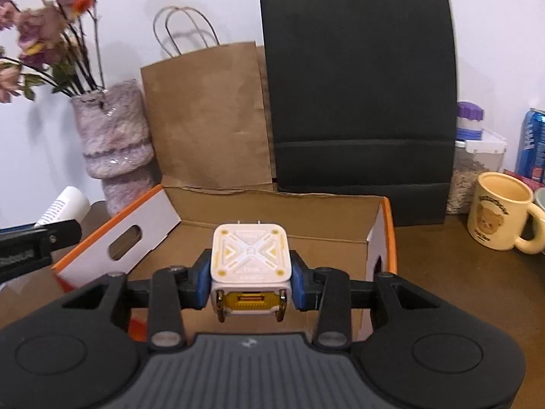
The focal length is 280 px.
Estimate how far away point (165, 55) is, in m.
0.448
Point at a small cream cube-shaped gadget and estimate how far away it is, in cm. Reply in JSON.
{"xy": [250, 269], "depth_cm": 12.0}
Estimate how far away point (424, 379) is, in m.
0.038
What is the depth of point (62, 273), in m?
0.255
